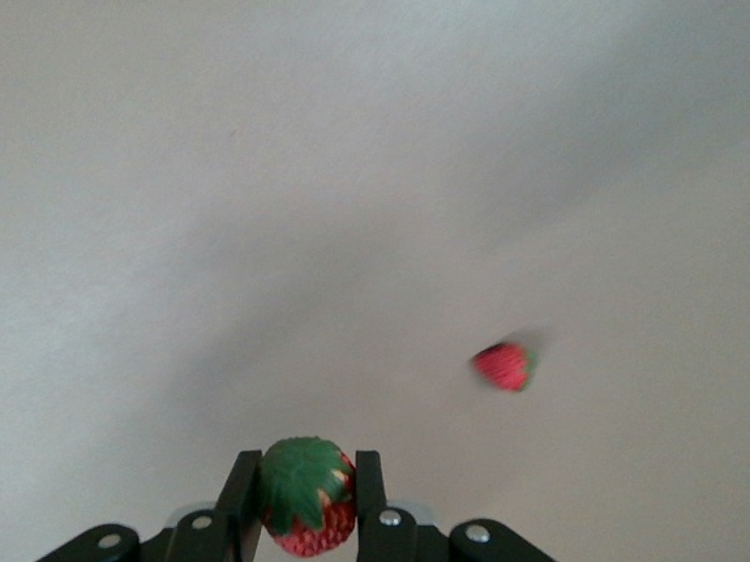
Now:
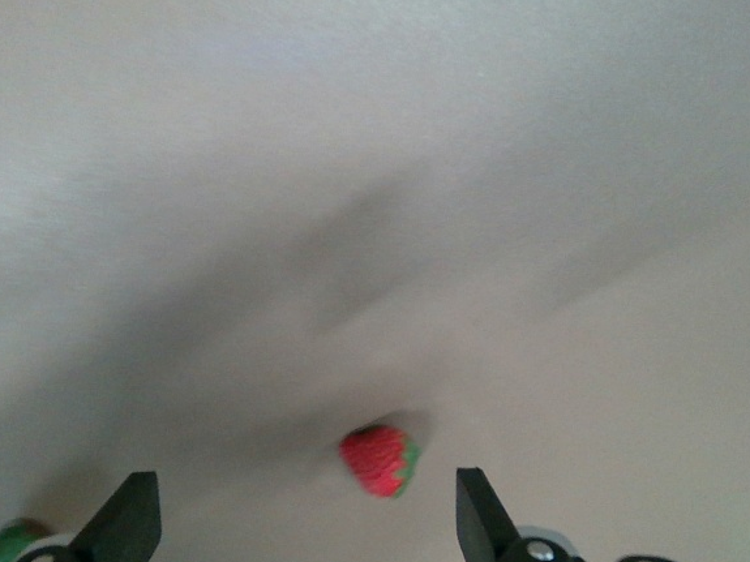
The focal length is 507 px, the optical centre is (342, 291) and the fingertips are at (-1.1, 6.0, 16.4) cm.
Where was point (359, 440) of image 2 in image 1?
[489, 353]
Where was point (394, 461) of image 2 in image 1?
[517, 365]
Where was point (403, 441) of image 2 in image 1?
[523, 352]
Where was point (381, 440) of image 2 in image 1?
[505, 352]
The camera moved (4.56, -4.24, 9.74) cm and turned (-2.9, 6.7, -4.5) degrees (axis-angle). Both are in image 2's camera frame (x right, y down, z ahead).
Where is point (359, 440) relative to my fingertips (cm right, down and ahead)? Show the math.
Same point in image 1: (489, 353)
Lens distortion: small
Without the rotation = (489, 353) rotated by (2.9, -6.7, 4.5) degrees = (422, 335)
Disparity in y = 335 - 440 = -105 px
Pixels from centre = 335 - 291 = 44 px
Depth = (focal length * move down - pixels from centre * move ahead) / disparity = (507 * (-4.24) - 44 * 9.74) / (-105) = (-2149.68 - 428.56) / (-105) = -2578.24 / (-105) = 24.6 cm
Right of the camera = (x - centre x) * depth / focal length = (359 - 342) * 24.6 / 507 = 0.8 cm
Down from the camera = (y - centre y) * depth / focal length = (440 - 291) * 24.6 / 507 = 7.2 cm
Offset = (right, down, depth) - fingertips = (0.8, 7.2, 24.6) - (-1.1, 6.0, 16.4) = (1.9, 1.2, 8.2) cm
Between the fingers? no
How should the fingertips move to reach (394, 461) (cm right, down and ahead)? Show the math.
Same point in image 1: (517, 365)
Lens distortion: small
Without the rotation = (517, 365) rotated by (2.9, -6.7, 4.5) degrees = (447, 348)
Disparity in y = 348 - 461 = -113 px
Pixels from centre = 348 - 291 = 57 px
Depth = (focal length * move down - pixels from centre * move ahead) / disparity = (507 * (-4.24) - 57 * 9.74) / (-113) = (-2149.68 - 555.18) / (-113) = -2704.86 / (-113) = 23.9 cm
Right of the camera = (x - centre x) * depth / focal length = (394 - 342) * 23.9 / 507 = 2.5 cm
Down from the camera = (y - centre y) * depth / focal length = (461 - 291) * 23.9 / 507 = 8.0 cm
Offset = (right, down, depth) - fingertips = (2.5, 8.0, 23.9) - (-1.1, 6.0, 16.4) = (3.6, 2.0, 7.5) cm
Between the fingers? no
